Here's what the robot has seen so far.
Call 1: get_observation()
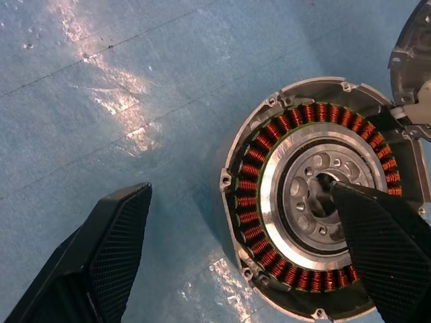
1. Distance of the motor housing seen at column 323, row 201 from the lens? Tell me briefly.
Close to 105 mm.
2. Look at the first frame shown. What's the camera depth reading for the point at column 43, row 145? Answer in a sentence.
It's 106 mm away.
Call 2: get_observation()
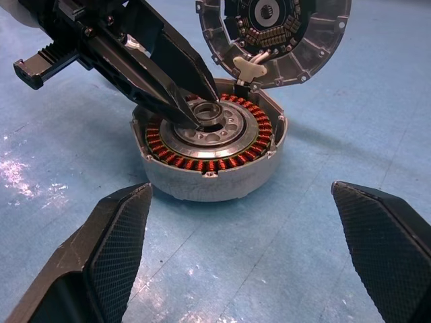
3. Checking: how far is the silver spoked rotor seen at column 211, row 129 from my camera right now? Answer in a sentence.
It's about 164 mm away.
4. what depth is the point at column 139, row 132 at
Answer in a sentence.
It's roughly 164 mm from the lens.
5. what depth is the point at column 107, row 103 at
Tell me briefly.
About 236 mm from the camera.
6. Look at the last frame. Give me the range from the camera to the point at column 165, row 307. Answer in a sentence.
I'd say 123 mm.
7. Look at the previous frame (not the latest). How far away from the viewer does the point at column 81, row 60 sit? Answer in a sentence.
It's about 114 mm away.
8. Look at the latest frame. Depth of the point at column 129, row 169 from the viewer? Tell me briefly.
181 mm.
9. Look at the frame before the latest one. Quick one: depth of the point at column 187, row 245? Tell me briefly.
Somewhere near 119 mm.
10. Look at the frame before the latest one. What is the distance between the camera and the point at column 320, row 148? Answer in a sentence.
The depth is 103 mm.
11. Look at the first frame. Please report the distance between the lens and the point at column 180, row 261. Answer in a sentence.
It's roughly 117 mm from the lens.
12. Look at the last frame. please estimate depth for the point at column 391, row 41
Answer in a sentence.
It's about 312 mm away.
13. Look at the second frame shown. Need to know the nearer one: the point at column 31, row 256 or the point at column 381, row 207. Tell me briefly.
The point at column 381, row 207, I think.
